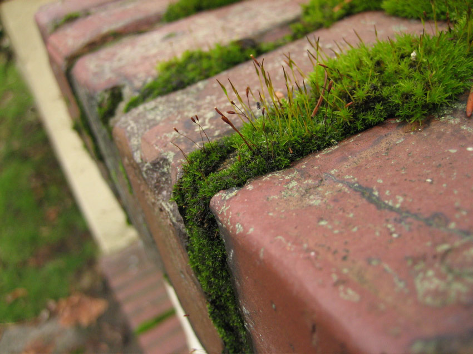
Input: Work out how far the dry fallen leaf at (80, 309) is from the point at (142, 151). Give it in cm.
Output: 95.4 centimetres
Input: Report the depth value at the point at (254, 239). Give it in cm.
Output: 43.6 centimetres
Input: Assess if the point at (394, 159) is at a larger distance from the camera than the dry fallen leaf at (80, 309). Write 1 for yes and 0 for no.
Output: 0
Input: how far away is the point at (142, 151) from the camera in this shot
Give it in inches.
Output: 22.2 inches
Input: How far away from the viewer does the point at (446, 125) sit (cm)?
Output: 46.9 centimetres
